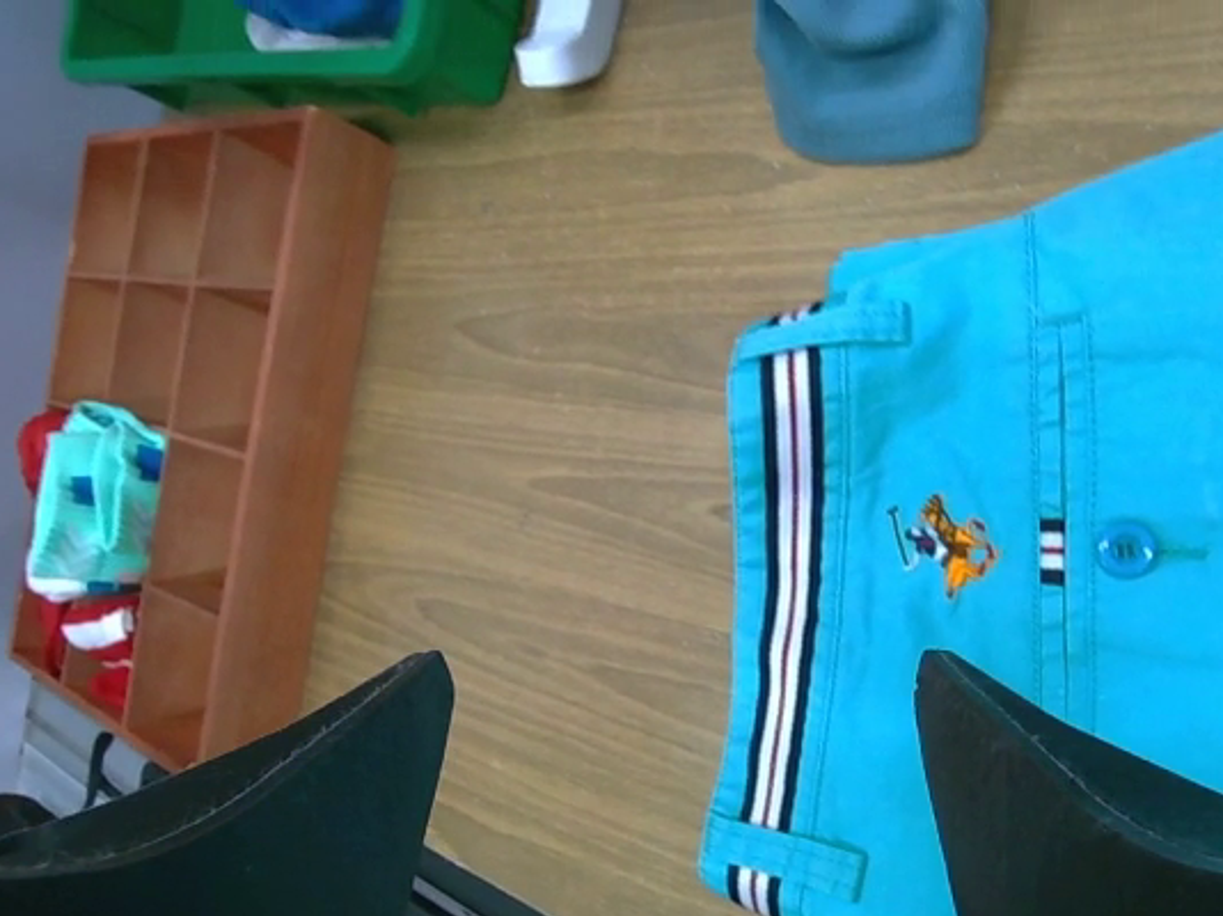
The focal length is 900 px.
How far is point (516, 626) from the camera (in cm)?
40.3
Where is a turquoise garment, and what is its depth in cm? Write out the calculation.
Pixel: (101, 463)
Endpoints: (37, 494), (154, 511)
Size in the image = sqrt((154 - 37)^2 + (511 - 494)^2) = 118 px
Physical size: about 6.1 cm
Distance from the camera = focal length * physical size / size in the image = 900 * 6.1 / 118 = 46.5 cm
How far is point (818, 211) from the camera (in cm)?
33.3
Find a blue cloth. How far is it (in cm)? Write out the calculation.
Pixel: (871, 81)
Endpoints: (766, 81), (983, 81)
Size in the image = 983 - 766 = 217 px
Physical size: about 7.6 cm
Distance from the camera = focal length * physical size / size in the image = 900 * 7.6 / 217 = 31.5 cm
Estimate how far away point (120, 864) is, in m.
0.068
